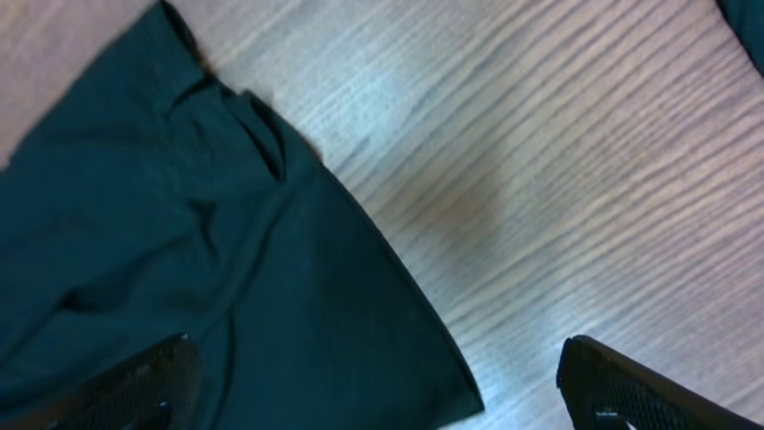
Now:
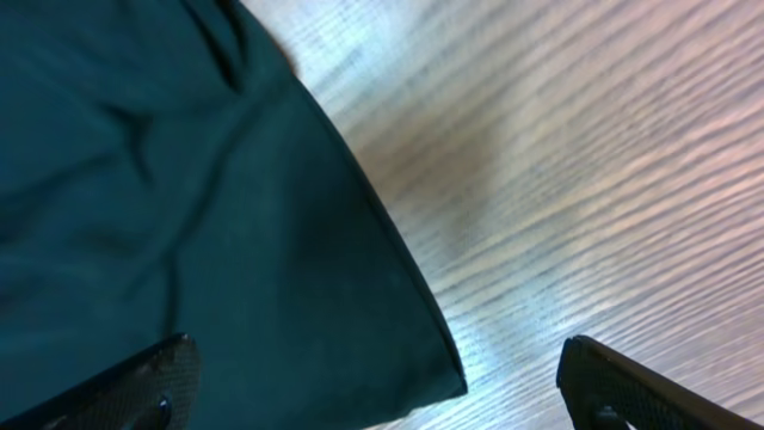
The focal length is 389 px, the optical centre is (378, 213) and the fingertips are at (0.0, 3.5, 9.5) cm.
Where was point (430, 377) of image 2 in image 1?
[451, 397]
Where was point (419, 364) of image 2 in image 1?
[440, 387]
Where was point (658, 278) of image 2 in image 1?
[633, 296]
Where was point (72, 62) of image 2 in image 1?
[163, 173]
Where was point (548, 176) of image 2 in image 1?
[526, 220]
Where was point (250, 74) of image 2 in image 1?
[288, 167]
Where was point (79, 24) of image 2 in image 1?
[170, 146]
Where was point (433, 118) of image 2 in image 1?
[430, 183]
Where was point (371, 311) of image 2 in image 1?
[396, 344]
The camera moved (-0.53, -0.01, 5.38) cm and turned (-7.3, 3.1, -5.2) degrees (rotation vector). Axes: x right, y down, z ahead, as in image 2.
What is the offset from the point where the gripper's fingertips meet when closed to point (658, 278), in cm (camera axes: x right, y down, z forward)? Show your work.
Same point in image 1: (633, 296)
Lens distortion: small
With the camera's turn undone = (633, 296) rotated by (7.3, -3.1, 5.2) degrees = (593, 264)
Parallax in x = 593 - 658 = -65 px
Pixels from centre = 593 - 378 = 215 px
Depth = (focal length * move right - pixels from centre * move ahead) / parallax = (389 * (-0.53) - 215 * 5.38) / (-65) = (-206.17 - 1156.7) / (-65) = -1362.87 / (-65) = 21.0 cm
Right of the camera ~ 15.3 cm
Down from the camera ~ 3.6 cm
Offset = (right, down, depth) - fingertips = (15.3, 3.6, 21.0) - (0.0, 3.5, 9.5) = (15.3, 0.1, 11.5) cm
Between the fingers? no
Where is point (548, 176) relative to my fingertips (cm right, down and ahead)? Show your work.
Same point in image 1: (526, 220)
Lens distortion: small
With the camera's turn undone = (526, 220) rotated by (7.3, -3.1, 5.2) degrees = (504, 183)
Parallax in x = 504 - 548 = -44 px
Pixels from centre = 504 - 378 = 126 px
Depth = (focal length * move right - pixels from centre * move ahead) / parallax = (389 * (-0.53) - 126 * 5.38) / (-44) = (-206.17 - 677.88) / (-44) = -884.05 / (-44) = 20.1 cm
Right of the camera = (x - centre x) * depth / focal length = (548 - 378) * 20.1 / 389 = 8.8 cm
Down from the camera = (y - centre y) * depth / focal length = (176 - 213) * 20.1 / 389 = -1.9 cm
Offset = (right, down, depth) - fingertips = (8.8, -1.9, 20.1) - (0.0, 3.5, 9.5) = (8.8, -5.4, 10.6) cm
Between the fingers? no
